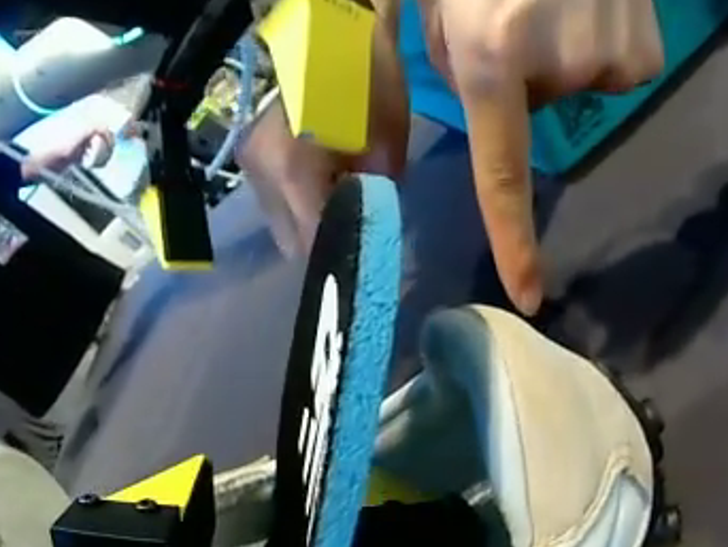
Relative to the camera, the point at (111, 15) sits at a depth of 14.9 centimetres.
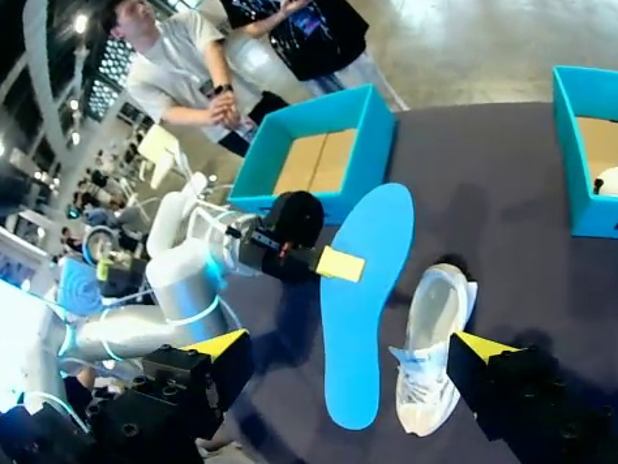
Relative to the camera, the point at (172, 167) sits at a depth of 255.1 centimetres.
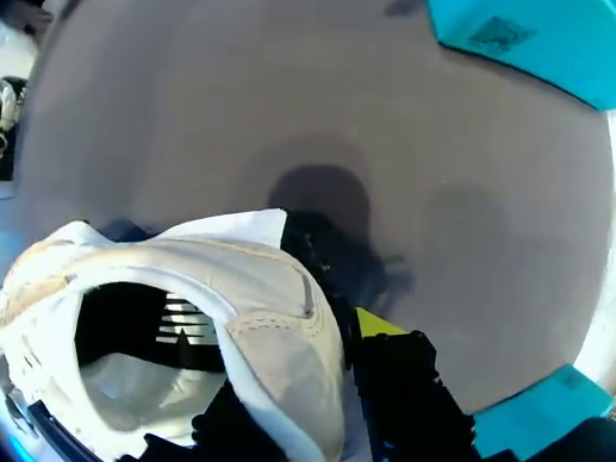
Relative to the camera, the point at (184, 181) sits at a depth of 17.1 centimetres.
